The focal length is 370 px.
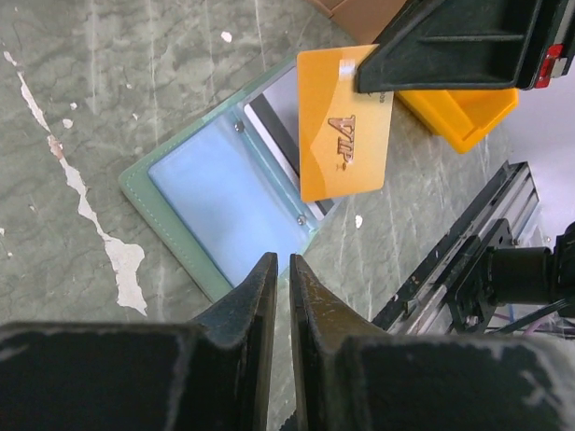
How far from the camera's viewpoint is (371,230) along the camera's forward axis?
296mm

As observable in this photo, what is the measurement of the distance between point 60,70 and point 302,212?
0.478ft

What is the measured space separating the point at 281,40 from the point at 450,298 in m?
0.285

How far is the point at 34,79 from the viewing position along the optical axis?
152 millimetres

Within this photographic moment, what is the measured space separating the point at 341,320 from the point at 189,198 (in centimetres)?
12.3

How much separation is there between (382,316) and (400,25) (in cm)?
22.7

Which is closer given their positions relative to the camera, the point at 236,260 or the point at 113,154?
the point at 113,154

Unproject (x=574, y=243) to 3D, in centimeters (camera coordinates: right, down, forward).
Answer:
(27.5, 2.6, 34.7)

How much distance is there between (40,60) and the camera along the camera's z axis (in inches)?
6.10

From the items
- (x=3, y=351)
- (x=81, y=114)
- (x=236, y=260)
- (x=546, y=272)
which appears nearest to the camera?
(x=3, y=351)

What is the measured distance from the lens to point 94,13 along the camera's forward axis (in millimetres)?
172

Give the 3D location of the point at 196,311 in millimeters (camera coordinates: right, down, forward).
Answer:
(-47, 49, 187)

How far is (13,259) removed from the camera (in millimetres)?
140

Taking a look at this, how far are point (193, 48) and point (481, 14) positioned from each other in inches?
5.92

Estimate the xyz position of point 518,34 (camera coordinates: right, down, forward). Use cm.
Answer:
(11.1, -8.7, 17.4)

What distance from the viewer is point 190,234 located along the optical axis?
0.183 metres

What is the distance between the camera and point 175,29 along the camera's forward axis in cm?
20.1

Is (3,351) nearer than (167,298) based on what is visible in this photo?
Yes

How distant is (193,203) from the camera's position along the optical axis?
0.597ft

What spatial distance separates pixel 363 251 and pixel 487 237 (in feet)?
0.811

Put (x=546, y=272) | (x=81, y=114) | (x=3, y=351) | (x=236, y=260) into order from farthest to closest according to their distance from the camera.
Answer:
(x=546, y=272), (x=236, y=260), (x=81, y=114), (x=3, y=351)

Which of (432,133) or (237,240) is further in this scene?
(432,133)

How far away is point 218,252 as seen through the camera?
19.0 cm
